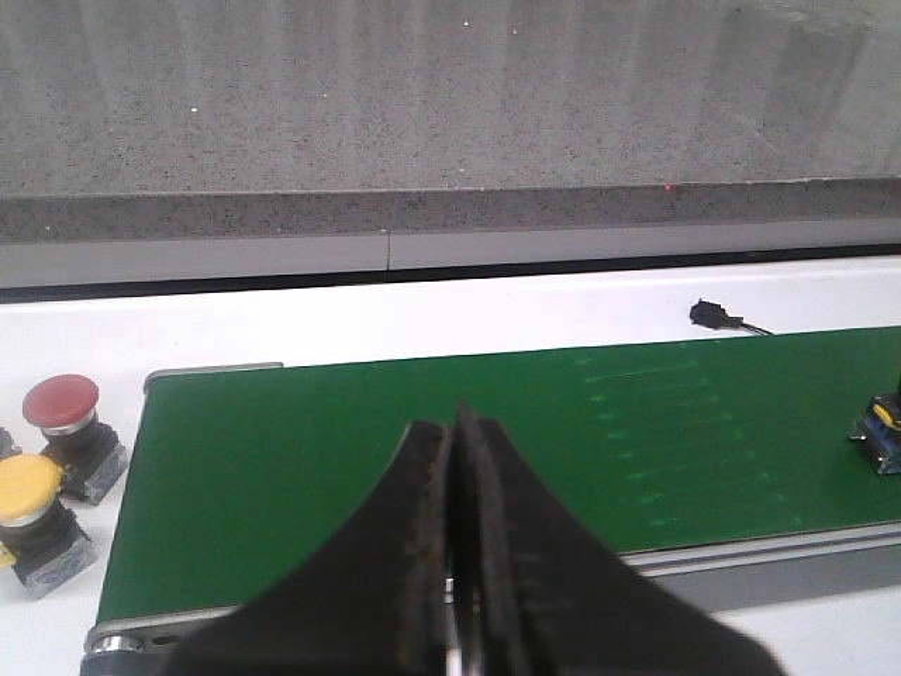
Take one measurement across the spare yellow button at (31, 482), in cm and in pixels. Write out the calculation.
True size ≈ 3.5 cm
Opposite edges: (31, 454), (31, 521)
Size in the image = 521 - 454 = 67 px
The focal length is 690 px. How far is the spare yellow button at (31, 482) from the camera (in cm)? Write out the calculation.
Depth = focal length × true size / size in the image = 690 × 3.5 / 67 = 36.0 cm
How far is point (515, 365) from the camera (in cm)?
44.0
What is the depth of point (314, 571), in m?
0.067
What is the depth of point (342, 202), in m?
0.547
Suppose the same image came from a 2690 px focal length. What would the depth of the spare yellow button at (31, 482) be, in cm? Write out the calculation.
Depth = focal length × true size / size in the image = 2690 × 3.5 / 67 = 140.5 cm
